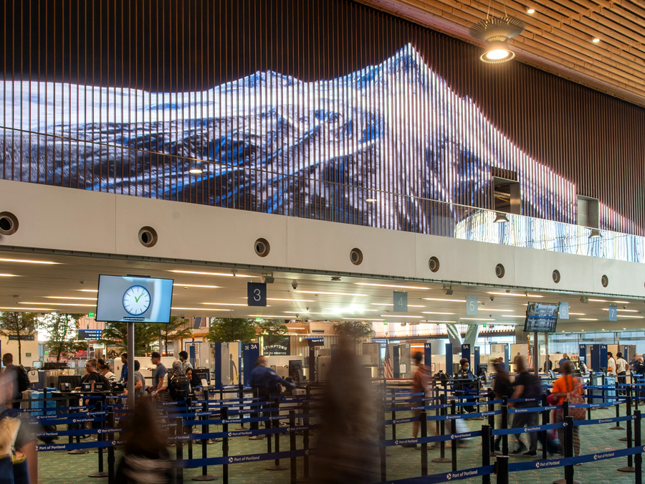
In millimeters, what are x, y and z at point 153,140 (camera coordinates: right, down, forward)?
(-3022, -1828, 14307)

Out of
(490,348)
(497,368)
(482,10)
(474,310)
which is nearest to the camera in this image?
(497,368)

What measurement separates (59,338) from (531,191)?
32.9 meters

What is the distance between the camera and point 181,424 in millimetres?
9078

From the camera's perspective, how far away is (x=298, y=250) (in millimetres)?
15233

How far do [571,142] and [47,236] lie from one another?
52.7 ft

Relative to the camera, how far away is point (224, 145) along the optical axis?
50.5ft

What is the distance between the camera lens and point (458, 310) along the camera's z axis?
28.5m

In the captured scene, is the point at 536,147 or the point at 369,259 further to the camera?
the point at 536,147

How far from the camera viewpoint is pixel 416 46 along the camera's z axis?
19355 millimetres

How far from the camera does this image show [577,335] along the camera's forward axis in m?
45.1

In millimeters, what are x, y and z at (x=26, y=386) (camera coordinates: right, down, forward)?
(-5353, 2637, 14618)

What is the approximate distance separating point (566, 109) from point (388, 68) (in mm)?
7174

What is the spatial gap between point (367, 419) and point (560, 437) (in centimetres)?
889

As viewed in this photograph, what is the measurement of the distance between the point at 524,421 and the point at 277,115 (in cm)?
861

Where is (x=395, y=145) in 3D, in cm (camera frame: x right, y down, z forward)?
(177, -234, 1852)

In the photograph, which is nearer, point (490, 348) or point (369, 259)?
point (369, 259)

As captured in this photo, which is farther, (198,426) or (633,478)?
(198,426)

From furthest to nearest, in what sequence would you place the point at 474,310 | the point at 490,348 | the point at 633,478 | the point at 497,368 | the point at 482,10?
1. the point at 490,348
2. the point at 474,310
3. the point at 482,10
4. the point at 497,368
5. the point at 633,478

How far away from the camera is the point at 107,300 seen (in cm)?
982

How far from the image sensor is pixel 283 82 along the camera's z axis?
652 inches

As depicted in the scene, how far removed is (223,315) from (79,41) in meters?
17.8

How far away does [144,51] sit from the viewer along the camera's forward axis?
48.1 feet
